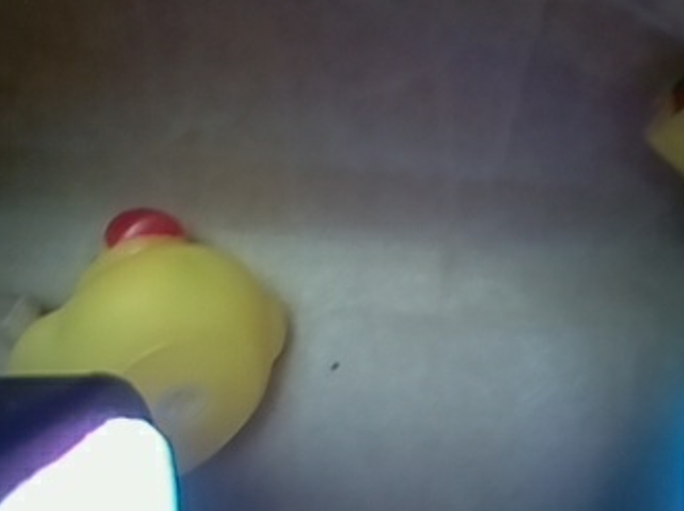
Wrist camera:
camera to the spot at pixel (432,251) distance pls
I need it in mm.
Its depth is about 103 mm.
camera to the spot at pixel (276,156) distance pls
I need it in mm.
Its depth is about 103 mm.
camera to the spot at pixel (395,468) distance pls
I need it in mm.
Its depth is about 99 mm.
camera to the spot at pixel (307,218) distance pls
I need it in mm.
Its depth is about 105 mm.
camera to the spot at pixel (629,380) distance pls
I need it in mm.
Its depth is about 98 mm.
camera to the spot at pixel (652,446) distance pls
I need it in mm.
Its depth is about 96 mm.
